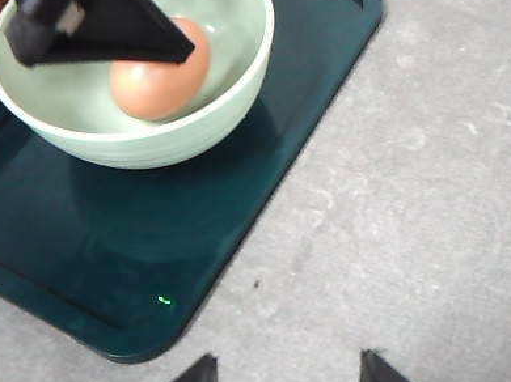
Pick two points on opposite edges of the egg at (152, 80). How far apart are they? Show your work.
Actual size ~ 5.5 cm
Endpoints: (119, 107), (207, 39)
Size in the image = sqrt((207 - 119)**2 + (107 - 39)**2) = 111 px
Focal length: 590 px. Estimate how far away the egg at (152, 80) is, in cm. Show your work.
Depth = focal length * actual size / size in the image = 590 * 5.5 / 111 = 29.2 cm
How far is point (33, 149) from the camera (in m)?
0.318
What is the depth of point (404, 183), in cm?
30.3
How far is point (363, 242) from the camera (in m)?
0.287
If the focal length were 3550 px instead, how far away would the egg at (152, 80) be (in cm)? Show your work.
Depth = focal length * actual size / size in the image = 3550 * 5.5 / 111 = 175.9 cm
